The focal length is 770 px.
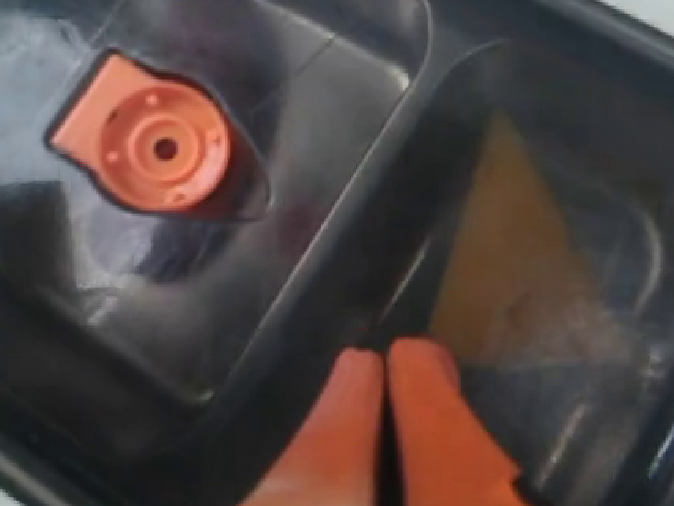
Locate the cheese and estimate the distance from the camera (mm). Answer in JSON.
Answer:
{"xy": [512, 246], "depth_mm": 193}

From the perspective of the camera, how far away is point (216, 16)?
24.9 cm

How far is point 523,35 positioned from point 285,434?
0.371ft

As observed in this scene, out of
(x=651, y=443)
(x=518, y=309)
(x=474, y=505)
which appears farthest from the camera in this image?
(x=518, y=309)

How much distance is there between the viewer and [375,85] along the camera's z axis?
23.7 cm

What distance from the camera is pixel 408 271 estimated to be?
8.65 inches

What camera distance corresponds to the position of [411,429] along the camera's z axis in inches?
3.64

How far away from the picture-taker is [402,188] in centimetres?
19.4

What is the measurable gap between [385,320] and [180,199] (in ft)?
0.239

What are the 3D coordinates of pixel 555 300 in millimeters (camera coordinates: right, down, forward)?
(54, 12, 191)

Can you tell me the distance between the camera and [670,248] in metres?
0.203

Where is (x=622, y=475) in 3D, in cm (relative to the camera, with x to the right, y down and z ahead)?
(6.1, 4.7, 16.7)

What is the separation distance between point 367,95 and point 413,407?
15.5 cm

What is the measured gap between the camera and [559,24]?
0.557 ft

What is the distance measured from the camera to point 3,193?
246 millimetres

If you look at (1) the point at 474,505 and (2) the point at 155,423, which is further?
(2) the point at 155,423

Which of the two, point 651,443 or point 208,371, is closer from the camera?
point 651,443

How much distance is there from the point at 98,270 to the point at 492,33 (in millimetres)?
141
